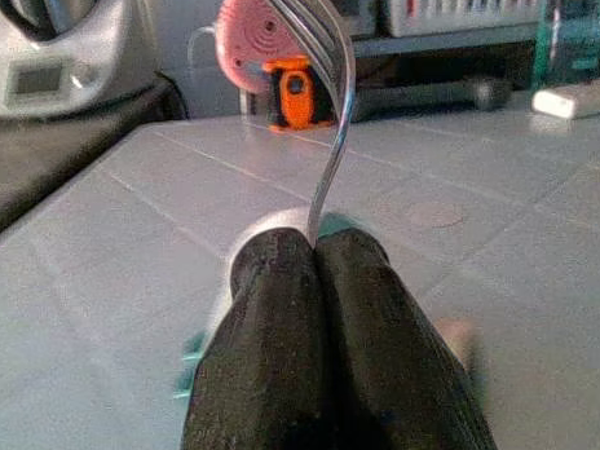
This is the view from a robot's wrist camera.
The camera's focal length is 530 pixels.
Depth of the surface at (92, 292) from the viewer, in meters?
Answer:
about 0.348 meters
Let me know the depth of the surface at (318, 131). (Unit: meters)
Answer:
about 0.639 meters
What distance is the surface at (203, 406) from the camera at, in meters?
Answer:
about 0.061 meters
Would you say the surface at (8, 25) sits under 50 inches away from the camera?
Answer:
yes
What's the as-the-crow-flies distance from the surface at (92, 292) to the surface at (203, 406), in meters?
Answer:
about 0.316 meters
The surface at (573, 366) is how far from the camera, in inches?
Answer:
about 10.1 inches
